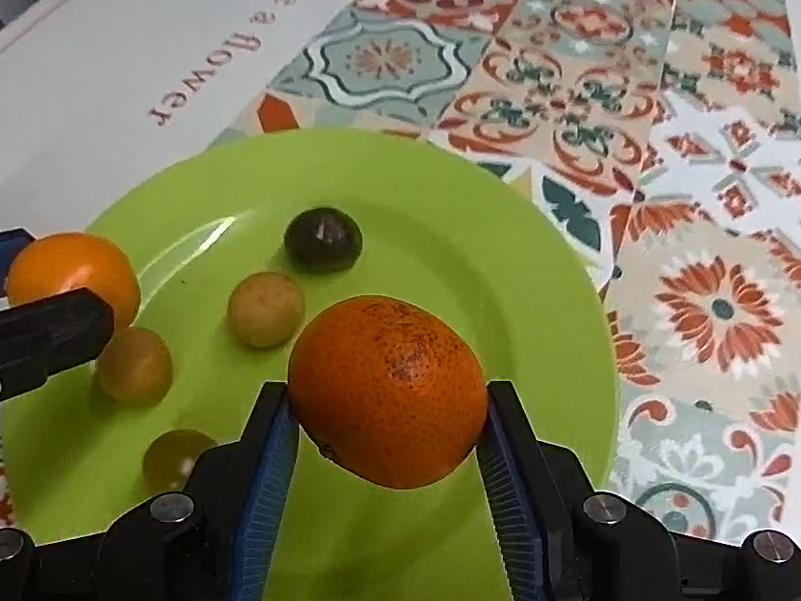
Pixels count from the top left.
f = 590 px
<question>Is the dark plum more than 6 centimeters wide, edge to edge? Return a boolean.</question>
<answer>False</answer>
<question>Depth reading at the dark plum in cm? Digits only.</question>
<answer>21.4</answer>
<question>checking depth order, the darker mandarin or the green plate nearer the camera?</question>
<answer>darker mandarin</answer>
